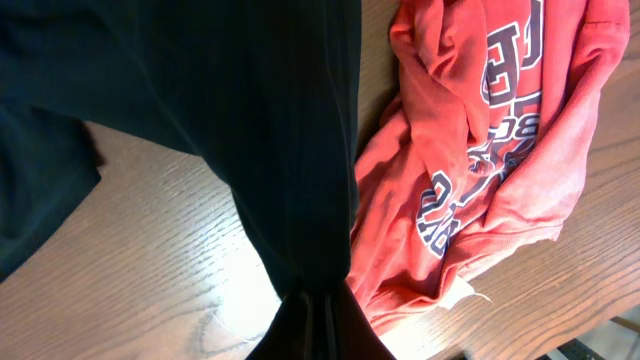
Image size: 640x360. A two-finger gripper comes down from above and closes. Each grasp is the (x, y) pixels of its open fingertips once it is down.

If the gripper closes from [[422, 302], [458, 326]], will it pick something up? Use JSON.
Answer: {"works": false, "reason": "finger_hits_object"}

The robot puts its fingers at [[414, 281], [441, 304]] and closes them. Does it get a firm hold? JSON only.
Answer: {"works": true}

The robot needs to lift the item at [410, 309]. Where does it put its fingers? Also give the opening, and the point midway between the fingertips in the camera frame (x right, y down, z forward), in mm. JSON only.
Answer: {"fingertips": [[406, 277], [446, 309]], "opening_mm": 66, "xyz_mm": [101, 105, 295]}

